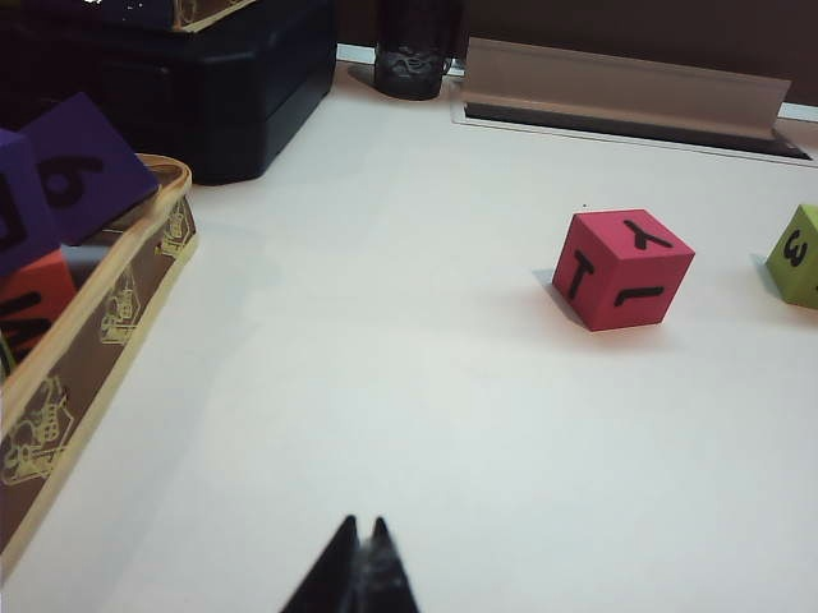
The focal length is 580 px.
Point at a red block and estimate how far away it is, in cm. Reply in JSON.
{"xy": [623, 264], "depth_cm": 31.1}
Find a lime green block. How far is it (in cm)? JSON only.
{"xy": [794, 258], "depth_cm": 38.9}
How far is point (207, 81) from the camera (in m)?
0.374
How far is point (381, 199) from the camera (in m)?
0.436
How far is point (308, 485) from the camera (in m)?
0.235
